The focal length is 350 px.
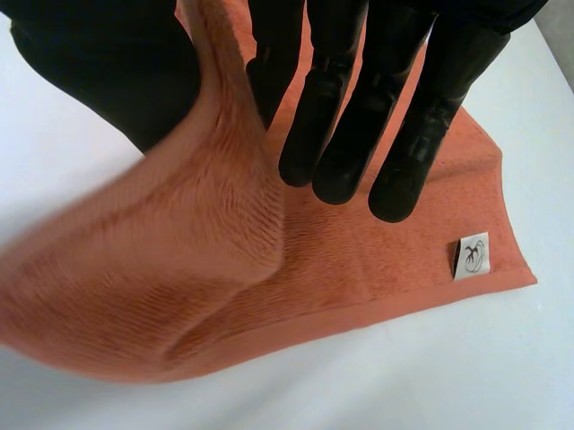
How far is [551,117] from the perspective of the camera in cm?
49.0

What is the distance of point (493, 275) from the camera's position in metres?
0.317

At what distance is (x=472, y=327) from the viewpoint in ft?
0.947

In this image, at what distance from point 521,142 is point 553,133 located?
0.289ft

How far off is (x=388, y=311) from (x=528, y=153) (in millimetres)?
323

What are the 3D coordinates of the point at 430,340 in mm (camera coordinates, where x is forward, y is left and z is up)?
(269, -112, -99)

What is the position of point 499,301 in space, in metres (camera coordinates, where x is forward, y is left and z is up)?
(0.310, -0.190, -0.079)

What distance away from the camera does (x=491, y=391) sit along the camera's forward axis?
0.276 m

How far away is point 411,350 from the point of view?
260 millimetres

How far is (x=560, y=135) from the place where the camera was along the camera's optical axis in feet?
1.597

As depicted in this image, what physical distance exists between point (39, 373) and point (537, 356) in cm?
37.2

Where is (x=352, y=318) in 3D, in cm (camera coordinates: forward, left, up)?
(24.7, -4.8, -7.5)

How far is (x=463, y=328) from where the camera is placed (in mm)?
284

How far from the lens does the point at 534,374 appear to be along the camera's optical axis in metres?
0.299

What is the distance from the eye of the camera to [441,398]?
0.844 feet

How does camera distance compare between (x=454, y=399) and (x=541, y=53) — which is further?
(x=541, y=53)

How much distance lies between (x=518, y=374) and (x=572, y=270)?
0.533 ft

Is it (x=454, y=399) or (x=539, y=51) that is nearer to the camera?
(x=454, y=399)

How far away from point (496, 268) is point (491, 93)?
0.242 metres

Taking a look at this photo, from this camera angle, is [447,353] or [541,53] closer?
[447,353]

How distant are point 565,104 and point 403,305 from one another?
0.479 meters
